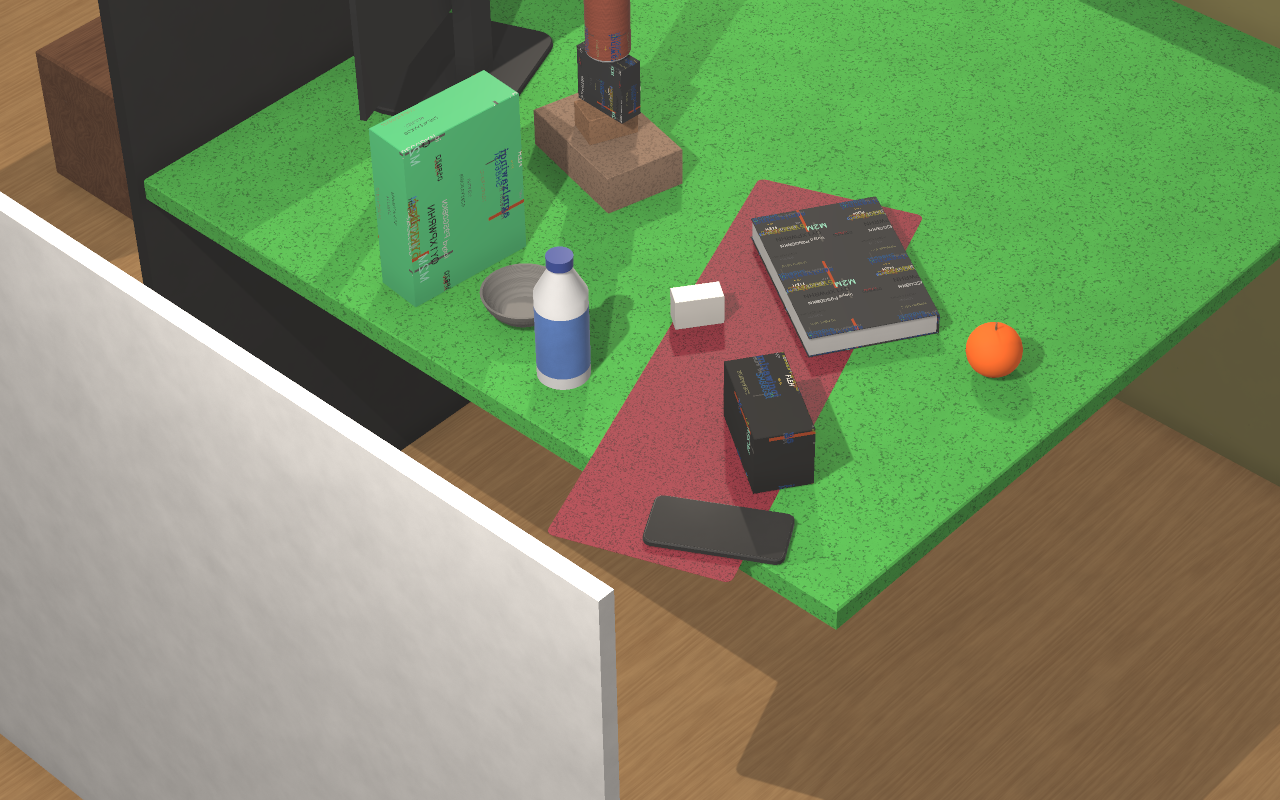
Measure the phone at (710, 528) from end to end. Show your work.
Real size ≈ 14.7 cm
Opposite edges: (648, 519), (789, 540)
Size in the image = √((789 - 648)² + (540 - 519)²) = 143 px
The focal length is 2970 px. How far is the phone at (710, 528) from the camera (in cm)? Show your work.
Distance from the camera = focal length × real size / size in the image = 2970 × 14.7 / 143 = 305.3 cm
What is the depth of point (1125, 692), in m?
3.82
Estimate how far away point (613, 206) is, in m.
3.47
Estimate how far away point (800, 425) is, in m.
3.07
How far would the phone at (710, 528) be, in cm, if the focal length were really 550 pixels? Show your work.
Distance from the camera = focal length × real size / size in the image = 550 × 14.7 / 143 = 56.5 cm
